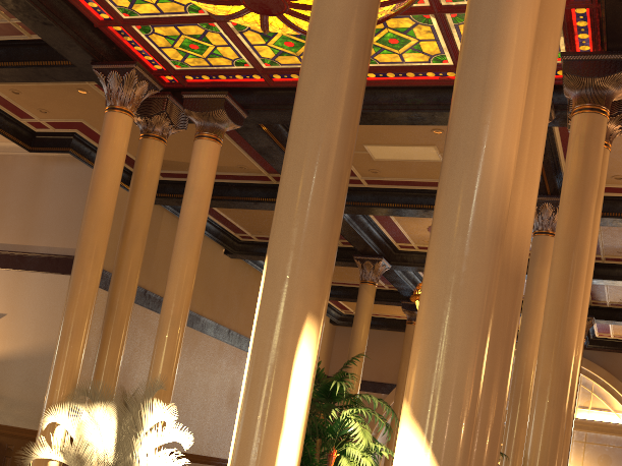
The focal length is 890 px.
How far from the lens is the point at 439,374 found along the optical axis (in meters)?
3.91

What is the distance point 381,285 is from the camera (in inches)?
870

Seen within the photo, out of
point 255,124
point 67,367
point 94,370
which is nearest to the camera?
point 67,367

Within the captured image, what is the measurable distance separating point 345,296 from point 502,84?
61.9 feet

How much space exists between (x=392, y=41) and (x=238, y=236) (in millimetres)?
10131

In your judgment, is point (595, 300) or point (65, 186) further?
point (595, 300)

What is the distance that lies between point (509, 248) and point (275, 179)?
10.8m

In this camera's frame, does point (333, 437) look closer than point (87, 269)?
Yes

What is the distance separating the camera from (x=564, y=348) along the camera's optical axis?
8.42m

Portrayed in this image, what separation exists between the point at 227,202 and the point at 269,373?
40.0 feet

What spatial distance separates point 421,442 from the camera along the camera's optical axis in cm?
384

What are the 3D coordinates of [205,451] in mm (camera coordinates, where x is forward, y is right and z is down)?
(19946, -2361, 5021)

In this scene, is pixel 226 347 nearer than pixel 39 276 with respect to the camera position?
No

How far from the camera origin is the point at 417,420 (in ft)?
12.7

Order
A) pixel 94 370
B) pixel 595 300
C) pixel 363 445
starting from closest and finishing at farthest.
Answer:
pixel 363 445 < pixel 94 370 < pixel 595 300

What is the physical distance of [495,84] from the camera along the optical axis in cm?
425

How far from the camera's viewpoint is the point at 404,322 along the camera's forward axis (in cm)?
2612

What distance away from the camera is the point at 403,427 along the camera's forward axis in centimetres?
394

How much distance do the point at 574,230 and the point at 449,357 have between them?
5.22 m

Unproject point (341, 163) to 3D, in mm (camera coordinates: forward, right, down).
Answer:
(4512, 151, -340)

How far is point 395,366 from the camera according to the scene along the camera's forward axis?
2661 cm

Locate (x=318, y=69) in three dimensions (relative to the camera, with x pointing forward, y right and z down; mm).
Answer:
(4602, 27, -807)

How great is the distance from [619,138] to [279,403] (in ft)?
28.8
